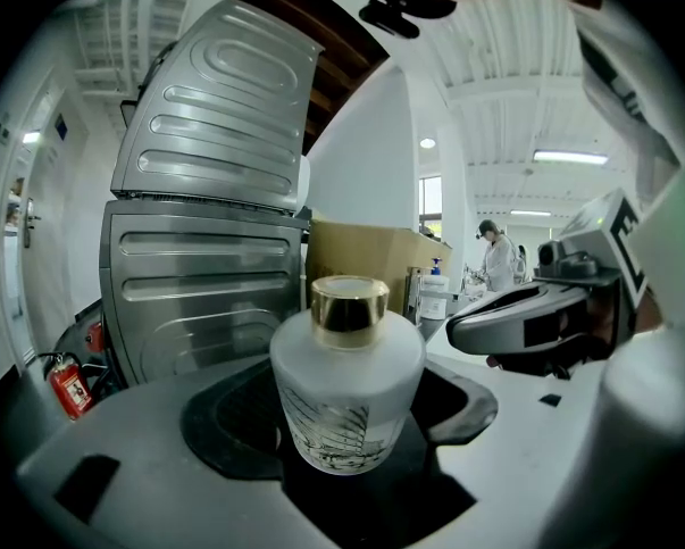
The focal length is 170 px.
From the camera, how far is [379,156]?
3.639 ft

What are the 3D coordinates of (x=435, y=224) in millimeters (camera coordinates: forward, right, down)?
(5940, 3556, -1903)

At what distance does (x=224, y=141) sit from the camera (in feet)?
0.956

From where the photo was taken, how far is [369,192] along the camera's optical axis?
1.193 meters

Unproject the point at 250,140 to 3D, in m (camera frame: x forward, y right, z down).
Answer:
(0.336, -0.233, -0.341)

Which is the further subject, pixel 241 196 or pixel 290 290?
pixel 290 290

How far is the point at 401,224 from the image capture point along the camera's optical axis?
1.062m

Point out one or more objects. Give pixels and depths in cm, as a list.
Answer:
- frosted bottle (347, 382): 5.6 cm

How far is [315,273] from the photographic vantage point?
76.3cm

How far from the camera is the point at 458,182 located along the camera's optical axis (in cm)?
143.5

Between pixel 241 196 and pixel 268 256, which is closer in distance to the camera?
pixel 241 196

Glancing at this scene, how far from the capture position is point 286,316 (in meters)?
0.497

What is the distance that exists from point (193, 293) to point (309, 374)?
399mm

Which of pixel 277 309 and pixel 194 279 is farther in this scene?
pixel 277 309

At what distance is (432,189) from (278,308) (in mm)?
7116

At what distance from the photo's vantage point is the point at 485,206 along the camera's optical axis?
424.4 cm

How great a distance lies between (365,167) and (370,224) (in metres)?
0.470

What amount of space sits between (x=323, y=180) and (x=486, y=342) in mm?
1746
